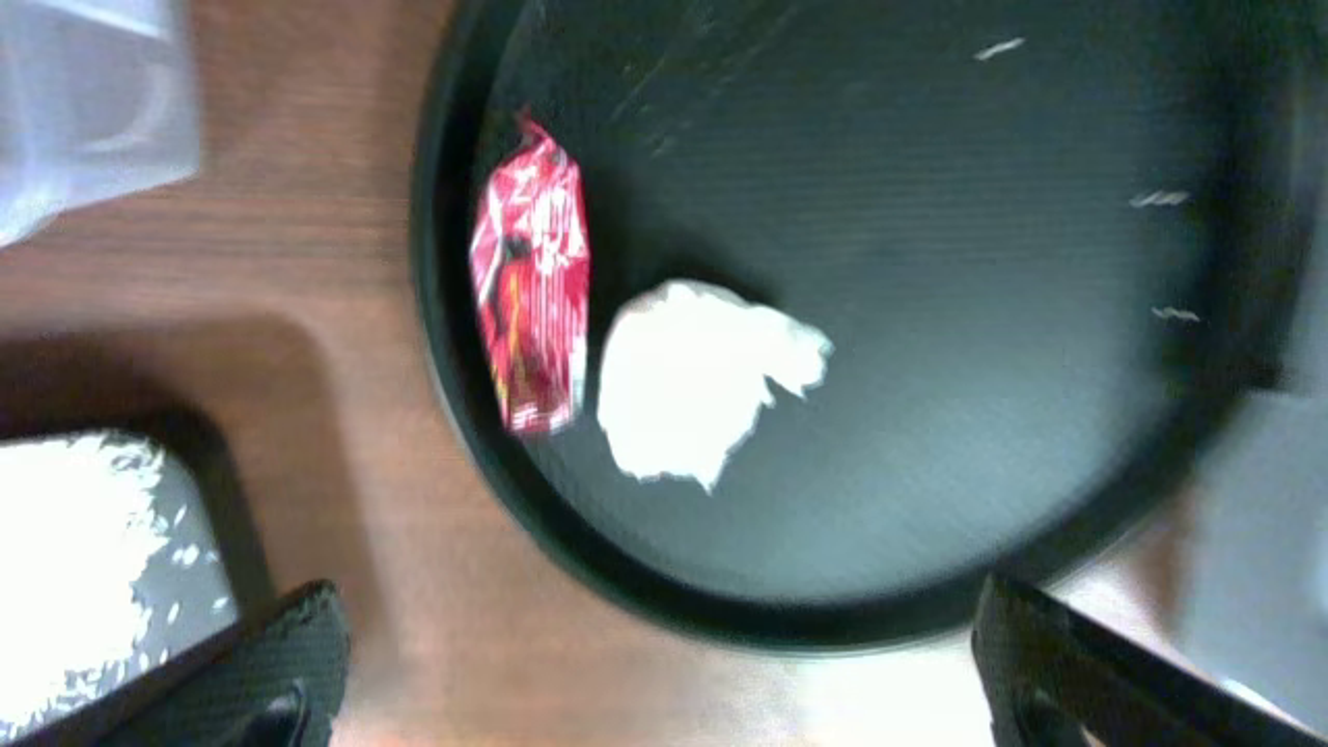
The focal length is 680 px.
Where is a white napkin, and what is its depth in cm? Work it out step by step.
Position in the image: (698, 345)
Edge pixels: (664, 476), (740, 299)
Span in pixels = sqrt((740 - 664)**2 + (476 - 299)**2) = 193 px
Real span ~ 7.3 cm
Depth = focal length * real span / span in pixels = 680 * 7.3 / 193 = 25.7 cm
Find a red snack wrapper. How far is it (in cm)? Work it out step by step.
Position in the image: (528, 247)
Edge pixels: (517, 153), (551, 431)
Span in pixels = sqrt((551 - 517)**2 + (431 - 153)**2) = 280 px
Real span ~ 9.6 cm
Depth = focal length * real span / span in pixels = 680 * 9.6 / 280 = 23.3 cm
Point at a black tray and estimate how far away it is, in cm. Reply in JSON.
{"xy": [882, 179], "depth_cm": 26.0}
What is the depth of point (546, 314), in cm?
23.0
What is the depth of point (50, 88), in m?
0.216
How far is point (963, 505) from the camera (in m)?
0.316
